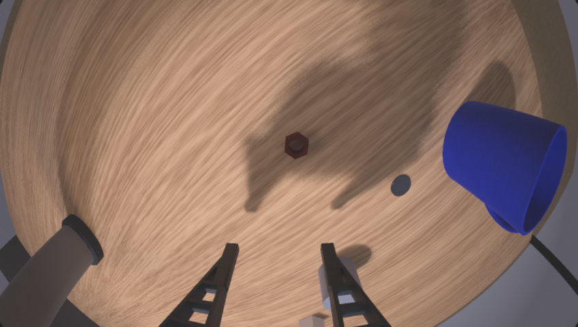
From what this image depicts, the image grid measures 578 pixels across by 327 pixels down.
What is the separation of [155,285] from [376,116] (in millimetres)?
351

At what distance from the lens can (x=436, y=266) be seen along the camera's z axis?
0.21 meters

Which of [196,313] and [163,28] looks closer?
[163,28]

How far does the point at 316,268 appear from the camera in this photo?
196 mm

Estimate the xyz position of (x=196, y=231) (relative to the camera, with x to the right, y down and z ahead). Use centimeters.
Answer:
(-9.0, 6.7, 17.8)

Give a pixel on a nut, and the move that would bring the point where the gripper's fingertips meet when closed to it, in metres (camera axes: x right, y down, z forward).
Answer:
[300, 151], offset (0.015, -0.071, 0.003)

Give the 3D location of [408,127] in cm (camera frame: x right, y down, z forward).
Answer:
(9.6, -2.9, 14.3)

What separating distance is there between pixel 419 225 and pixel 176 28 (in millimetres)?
286

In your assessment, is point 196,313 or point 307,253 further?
point 196,313

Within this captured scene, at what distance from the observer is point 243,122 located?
142 mm

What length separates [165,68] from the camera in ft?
0.41

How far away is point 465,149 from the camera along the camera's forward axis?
11.9cm

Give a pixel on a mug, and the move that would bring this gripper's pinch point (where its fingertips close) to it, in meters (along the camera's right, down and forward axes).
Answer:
(497, 161), offset (0.147, -0.063, -0.056)

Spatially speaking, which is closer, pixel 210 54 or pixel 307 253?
pixel 210 54

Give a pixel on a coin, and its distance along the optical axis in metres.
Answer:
(401, 185), 0.160 metres

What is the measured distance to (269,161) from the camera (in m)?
0.15

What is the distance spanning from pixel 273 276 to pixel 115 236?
0.21 meters

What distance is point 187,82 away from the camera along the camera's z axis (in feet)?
0.42

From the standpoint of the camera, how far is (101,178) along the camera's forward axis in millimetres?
157

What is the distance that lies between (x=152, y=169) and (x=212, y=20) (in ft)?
0.43
